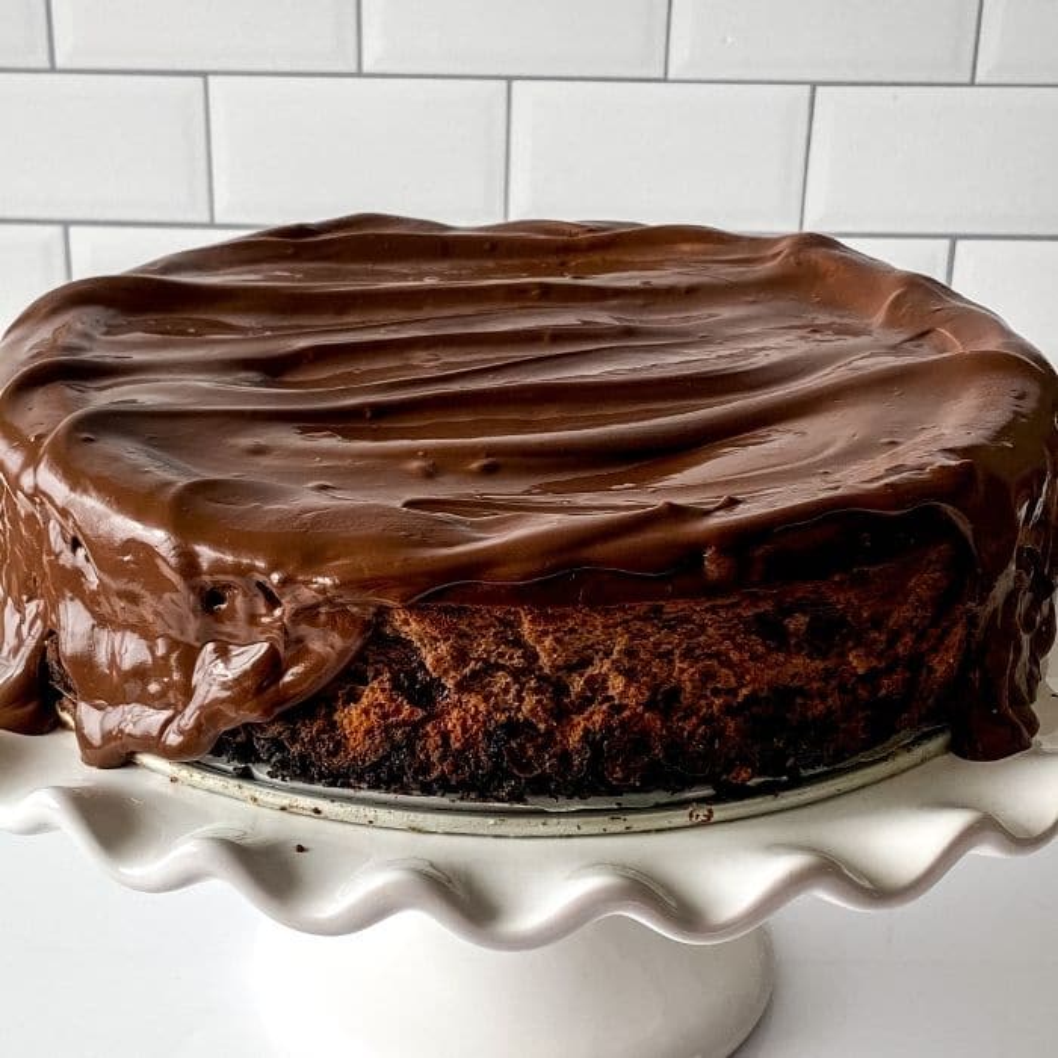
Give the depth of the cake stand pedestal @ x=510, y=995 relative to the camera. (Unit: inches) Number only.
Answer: 20.1
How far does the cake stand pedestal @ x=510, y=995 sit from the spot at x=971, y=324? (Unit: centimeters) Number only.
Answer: 20.2
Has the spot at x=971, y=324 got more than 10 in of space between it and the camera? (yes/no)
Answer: Yes
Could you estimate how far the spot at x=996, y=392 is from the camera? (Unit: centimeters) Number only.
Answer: 50.8
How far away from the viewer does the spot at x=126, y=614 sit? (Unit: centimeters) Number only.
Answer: 47.0
